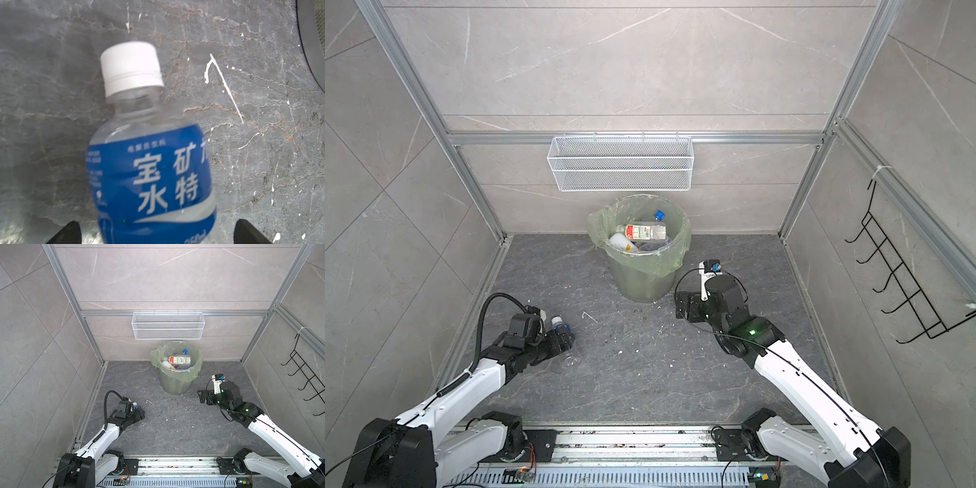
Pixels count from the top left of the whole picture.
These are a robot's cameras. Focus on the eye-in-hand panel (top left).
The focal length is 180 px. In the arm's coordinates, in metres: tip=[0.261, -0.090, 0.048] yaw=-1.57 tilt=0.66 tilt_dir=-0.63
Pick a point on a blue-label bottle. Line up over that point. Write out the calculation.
Blue-label bottle: pixel (149, 178)
Spot straight below the gripper: (157, 234)
Gap right in the picture ≈ -0.014 m
Gap up in the picture ≈ 0.033 m
Picture right, in the arm's axes = (cos(yaw), sin(yaw)) = (cos(-1.57), sin(-1.57)) = (0.001, -1.000)
Picture up, in the arm's axes = (-sin(yaw), cos(yaw)) = (1.000, 0.001)
Move = gap right × picture right + gap up × picture up = -0.014 × (0.001, -1.000) + 0.033 × (1.000, 0.001) = (0.033, 0.014) m
Target = tip + move = (0.261, -0.090) + (0.033, 0.014) = (0.294, -0.076) m
Distance to move = √(0.033² + 0.014²) = 0.036 m
Lined up before moving (within 0.02 m)? 0.036 ≥ 0.02, so no
